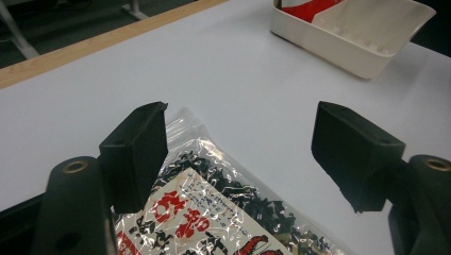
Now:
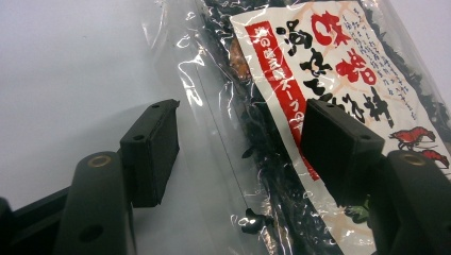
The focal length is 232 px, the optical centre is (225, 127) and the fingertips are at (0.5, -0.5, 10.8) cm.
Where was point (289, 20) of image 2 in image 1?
[138, 219]
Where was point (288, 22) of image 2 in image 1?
[137, 220]
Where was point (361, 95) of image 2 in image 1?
[198, 243]
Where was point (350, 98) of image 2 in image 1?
[189, 251]
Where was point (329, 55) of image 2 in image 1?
[169, 228]
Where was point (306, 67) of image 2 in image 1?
[155, 245]
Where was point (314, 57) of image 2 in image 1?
[158, 236]
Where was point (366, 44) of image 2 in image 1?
[202, 194]
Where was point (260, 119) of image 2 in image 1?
out of view
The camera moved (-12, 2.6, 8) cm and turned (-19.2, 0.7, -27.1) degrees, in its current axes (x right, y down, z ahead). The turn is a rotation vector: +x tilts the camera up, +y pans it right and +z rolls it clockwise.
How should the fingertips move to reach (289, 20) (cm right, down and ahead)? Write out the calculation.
In image 1: (138, 219)
Lens distortion: small
Without the rotation = (138, 219) rotated by (19.2, -0.7, 27.1) degrees = (125, 92)
Parallax in x = 125 - 289 = -164 px
Pixels from centre = 125 - 225 = -100 px
Depth = (focal length · move right - pixels from centre · move ahead) / parallax = (232 · (-12) - (-100) · 8) / (-164) = (-2784 - (-800)) / (-164) = -1984 / (-164) = 12.1 cm
Right of the camera = (x - centre x) · depth / focal length = (289 - 225) · 12.1 / 232 = 3.3 cm
Down from the camera = (y - centre y) · depth / focal length = (20 - 127) · 12.1 / 232 = -5.6 cm
From the fingertips = (right, down, depth) - fingertips = (3.3, -5.6, 12.1) - (0.5, -0.5, 10.8) = (2.8, -5.1, 1.3) cm
Between the fingers? no
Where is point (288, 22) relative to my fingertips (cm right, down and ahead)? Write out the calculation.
In image 1: (137, 220)
Lens distortion: small
Without the rotation = (137, 220) rotated by (19.2, -0.7, 27.1) degrees = (124, 93)
Parallax in x = 124 - 288 = -164 px
Pixels from centre = 124 - 225 = -101 px
Depth = (focal length · move right - pixels from centre · move ahead) / parallax = (232 · (-12) - (-101) · 8) / (-164) = (-2784 - (-808)) / (-164) = -1976 / (-164) = 12.0 cm
Right of the camera = (x - centre x) · depth / focal length = (288 - 225) · 12.0 / 232 = 3.3 cm
Down from the camera = (y - centre y) · depth / focal length = (22 - 127) · 12.0 / 232 = -5.4 cm
From the fingertips = (right, down, depth) - fingertips = (3.3, -5.4, 12.0) - (0.5, -0.5, 10.8) = (2.8, -4.9, 1.2) cm
Between the fingers? no
